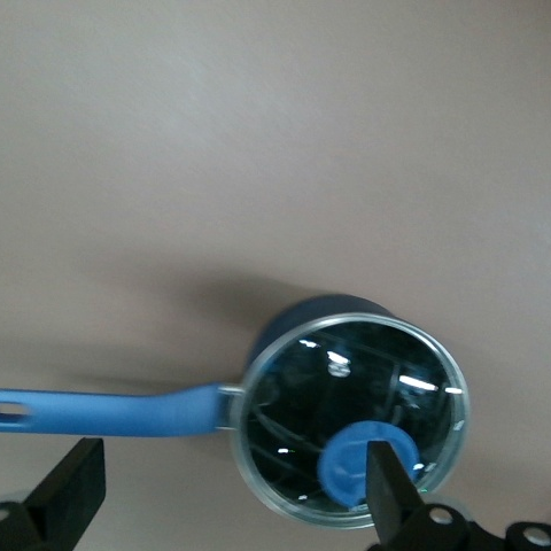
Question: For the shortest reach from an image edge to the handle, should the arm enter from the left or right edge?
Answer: left

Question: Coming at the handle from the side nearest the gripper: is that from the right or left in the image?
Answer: right

